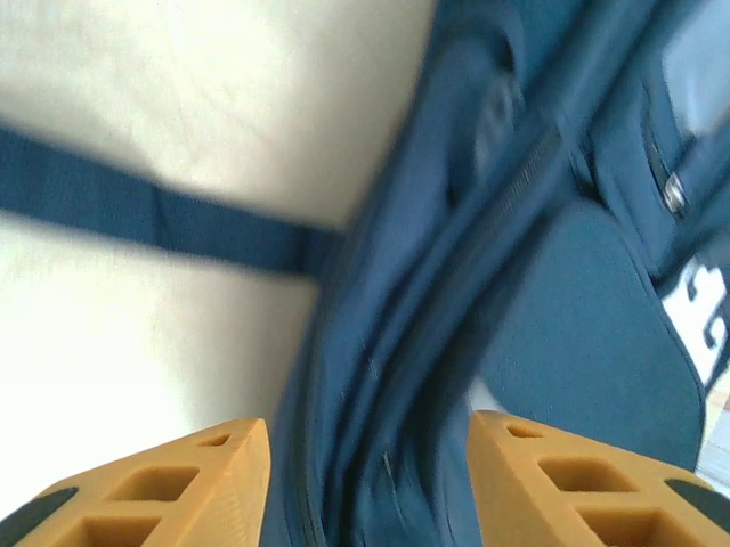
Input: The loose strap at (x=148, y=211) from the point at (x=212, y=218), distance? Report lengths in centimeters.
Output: Approximately 2.1 cm
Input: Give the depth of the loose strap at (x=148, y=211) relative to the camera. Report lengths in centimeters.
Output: Approximately 14.4 cm
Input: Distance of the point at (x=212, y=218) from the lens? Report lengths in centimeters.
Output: Approximately 15.7 cm
